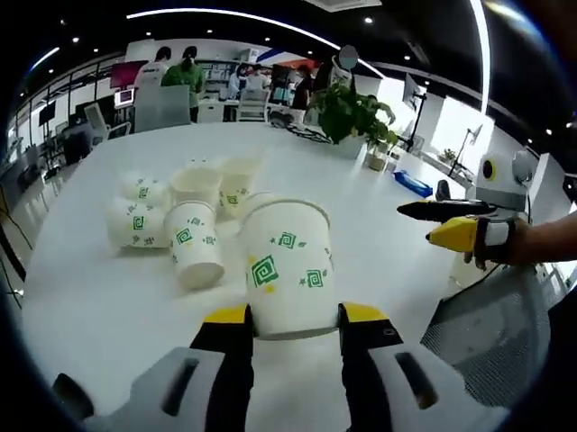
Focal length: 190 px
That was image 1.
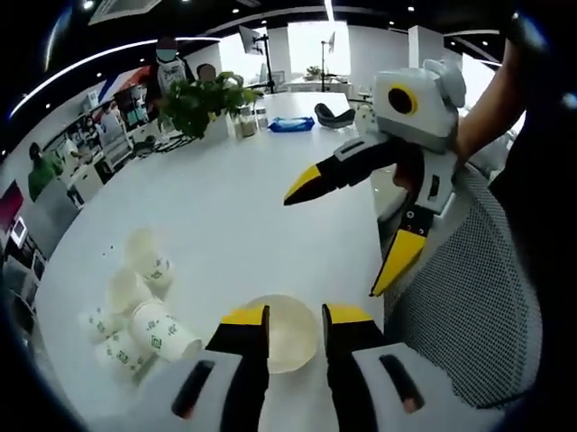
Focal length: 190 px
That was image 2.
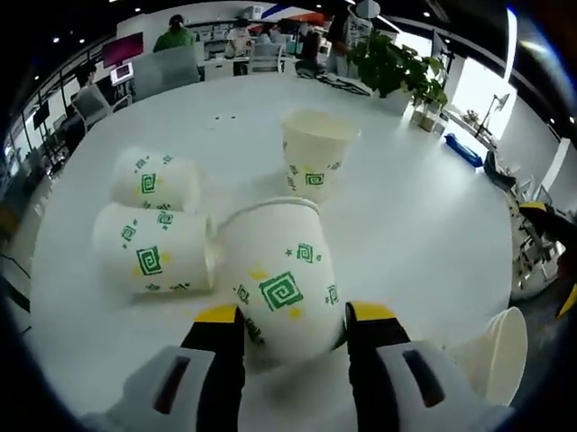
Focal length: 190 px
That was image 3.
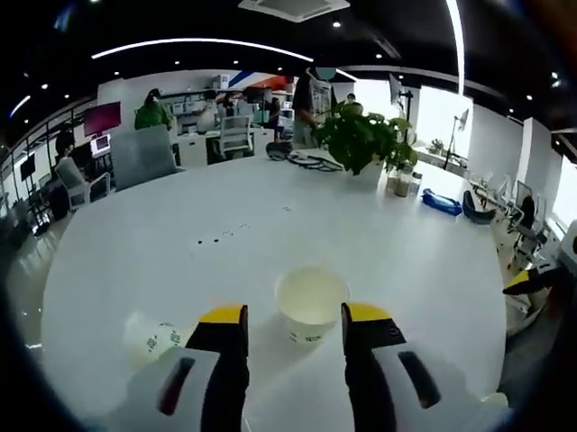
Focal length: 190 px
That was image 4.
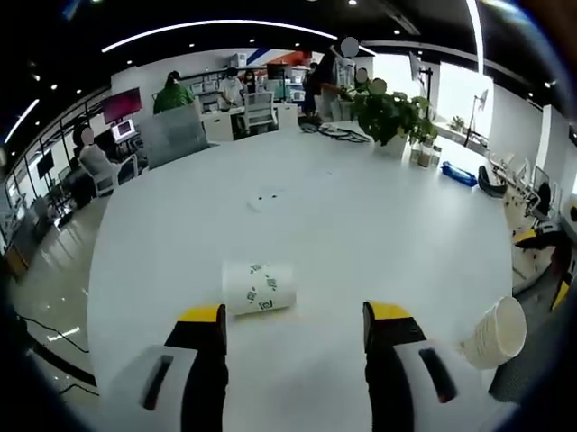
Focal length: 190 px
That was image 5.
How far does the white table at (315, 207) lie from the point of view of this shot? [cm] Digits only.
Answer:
40.8
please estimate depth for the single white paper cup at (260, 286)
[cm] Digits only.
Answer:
19.7
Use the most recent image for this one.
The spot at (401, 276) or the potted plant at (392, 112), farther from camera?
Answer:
potted plant at (392, 112)
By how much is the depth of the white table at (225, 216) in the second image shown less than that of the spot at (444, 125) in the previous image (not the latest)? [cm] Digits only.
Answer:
312.6
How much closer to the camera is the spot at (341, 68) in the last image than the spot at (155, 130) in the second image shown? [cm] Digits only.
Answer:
108.1
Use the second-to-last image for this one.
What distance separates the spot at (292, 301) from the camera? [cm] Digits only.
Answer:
16.7
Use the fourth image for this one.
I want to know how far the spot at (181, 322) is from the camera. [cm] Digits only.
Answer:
19.4
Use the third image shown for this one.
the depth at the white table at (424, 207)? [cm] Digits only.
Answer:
22.6
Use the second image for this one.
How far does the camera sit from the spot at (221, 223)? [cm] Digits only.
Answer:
35.4
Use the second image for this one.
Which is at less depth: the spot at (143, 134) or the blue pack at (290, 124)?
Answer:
blue pack at (290, 124)
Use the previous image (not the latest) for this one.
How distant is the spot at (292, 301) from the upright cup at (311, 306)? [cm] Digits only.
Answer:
1.9
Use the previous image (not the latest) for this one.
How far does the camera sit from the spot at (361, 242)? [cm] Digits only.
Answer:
37.5
